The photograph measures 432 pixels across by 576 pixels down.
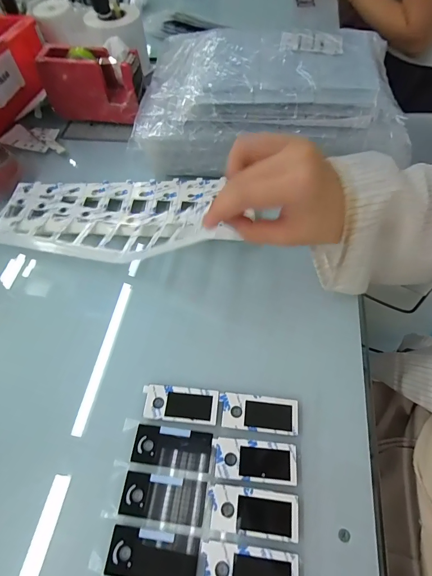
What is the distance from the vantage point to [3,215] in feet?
1.233

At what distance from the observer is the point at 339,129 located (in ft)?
1.135

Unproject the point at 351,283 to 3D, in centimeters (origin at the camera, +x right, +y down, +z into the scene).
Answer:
(11.9, -0.4, 28.9)

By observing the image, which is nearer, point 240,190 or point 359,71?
point 240,190

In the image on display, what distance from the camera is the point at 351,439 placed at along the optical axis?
10.37 inches

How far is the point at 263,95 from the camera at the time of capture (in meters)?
0.337

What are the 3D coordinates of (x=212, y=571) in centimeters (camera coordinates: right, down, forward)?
(-0.2, 18.3, 21.1)

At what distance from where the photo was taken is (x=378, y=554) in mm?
222

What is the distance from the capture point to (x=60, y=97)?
455 mm

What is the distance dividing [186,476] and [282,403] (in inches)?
3.60

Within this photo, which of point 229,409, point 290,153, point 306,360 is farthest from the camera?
point 306,360

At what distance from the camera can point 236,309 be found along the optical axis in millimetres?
348

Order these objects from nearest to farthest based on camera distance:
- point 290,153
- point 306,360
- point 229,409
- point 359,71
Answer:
point 290,153
point 229,409
point 306,360
point 359,71

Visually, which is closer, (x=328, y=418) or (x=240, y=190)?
(x=240, y=190)

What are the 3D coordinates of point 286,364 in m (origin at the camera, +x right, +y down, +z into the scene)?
(0.068, 0.074, 0.316)

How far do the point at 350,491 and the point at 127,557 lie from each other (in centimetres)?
16.2

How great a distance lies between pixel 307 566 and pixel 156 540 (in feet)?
0.330

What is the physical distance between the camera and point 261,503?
23.0 centimetres

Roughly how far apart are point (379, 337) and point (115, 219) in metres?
0.814

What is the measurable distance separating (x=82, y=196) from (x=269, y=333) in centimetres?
26.8

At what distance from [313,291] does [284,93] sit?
20.3 cm

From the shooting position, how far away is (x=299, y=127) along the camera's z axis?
1.145 ft

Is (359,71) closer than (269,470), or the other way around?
(269,470)
